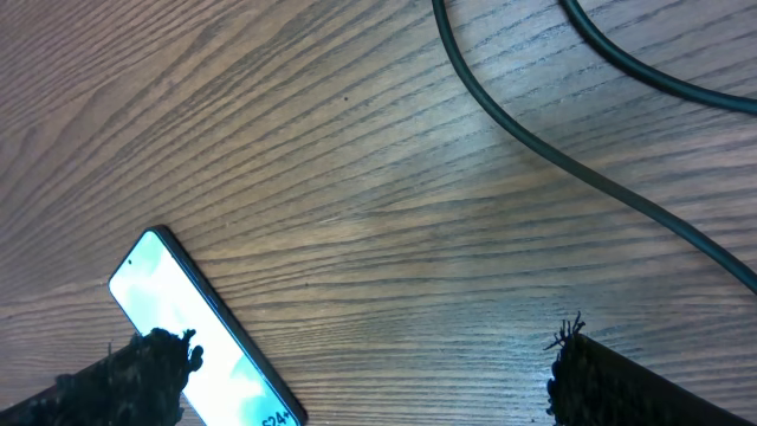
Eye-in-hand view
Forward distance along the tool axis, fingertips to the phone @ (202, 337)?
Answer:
11.3 centimeters.
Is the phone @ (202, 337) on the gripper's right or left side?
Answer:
Left.
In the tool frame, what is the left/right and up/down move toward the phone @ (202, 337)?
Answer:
Left: 10.9 centimeters, down: 10.2 centimeters.
